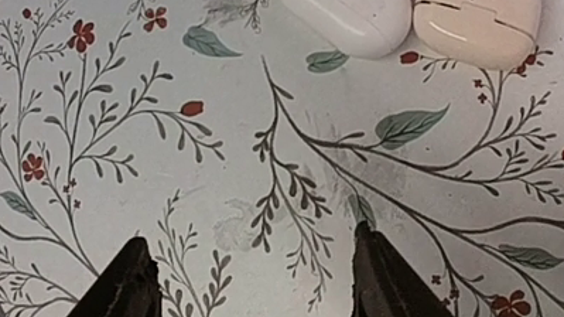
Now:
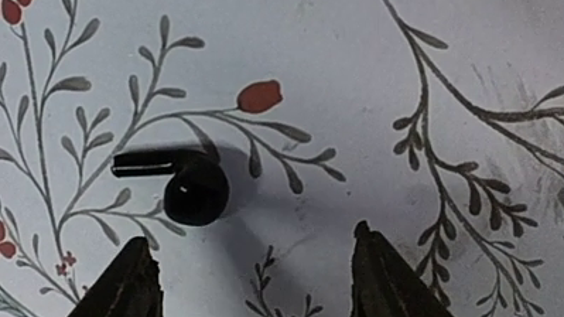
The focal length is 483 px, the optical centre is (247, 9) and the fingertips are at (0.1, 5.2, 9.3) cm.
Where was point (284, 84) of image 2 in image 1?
[205, 104]
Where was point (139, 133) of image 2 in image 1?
[129, 118]
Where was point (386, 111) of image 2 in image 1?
[253, 126]
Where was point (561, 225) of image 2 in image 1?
[348, 219]
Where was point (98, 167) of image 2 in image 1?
[104, 133]
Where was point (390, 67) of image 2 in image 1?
[260, 104]
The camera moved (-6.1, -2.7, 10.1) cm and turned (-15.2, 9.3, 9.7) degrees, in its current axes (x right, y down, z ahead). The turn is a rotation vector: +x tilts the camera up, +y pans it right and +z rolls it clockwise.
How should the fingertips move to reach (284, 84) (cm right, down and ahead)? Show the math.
Match in image 1: (205, 104)
Lens distortion: small
Corrected for the turn = (205, 104) rotated by (15.2, -9.3, -9.7) degrees = (132, -12)
Shift in x = 132 − 284 = -152 px
Pixels from centre = 132 − 247 = -115 px
Depth = (focal length × move right − pixels from centre × move ahead) / shift = (483 × (-6.1) − (-115) × 10.1) / (-152) = (-2946.3 − (-1161.5)) / (-152) = -1784.8 / (-152) = 11.7 cm
Right of the camera = (x − centre x) × depth / focal length = (284 − 247) × 11.7 / 483 = 0.9 cm
Down from the camera = (y − centre y) × depth / focal length = (84 − 9) × 11.7 / 483 = 1.8 cm
Offset = (right, down, depth) − fingertips = (0.9, 1.8, 11.7) − (0.1, 5.2, 9.3) = (0.8, -3.4, 2.4) cm
If I closed now, would that point be between the fingertips? no
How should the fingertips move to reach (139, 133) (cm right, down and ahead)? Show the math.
Match in image 1: (129, 118)
Lens distortion: small
Corrected for the turn = (129, 118) rotated by (15.2, -9.3, -9.7) degrees = (57, 16)
Shift in y = 16 − 133 = -117 px
Pixels from centre = 16 − 9 = 7 px
Depth = (focal length × move down − pixels from centre × move ahead) / shift = (483 × (-2.7) − 7 × 10.1) / (-117) = (-1304.1 − 70.7) / (-117) = -1374.8 / (-117) = 11.8 cm
Right of the camera = (x − centre x) × depth / focal length = (139 − 247) × 11.8 / 483 = -2.6 cm
Down from the camera = (y − centre y) × depth / focal length = (133 − 9) × 11.8 / 483 = 3.0 cm
Offset = (right, down, depth) − fingertips = (-2.6, 3.0, 11.8) − (0.1, 5.2, 9.3) = (-2.7, -2.2, 2.5) cm
If I closed now, would that point be between the fingertips? no
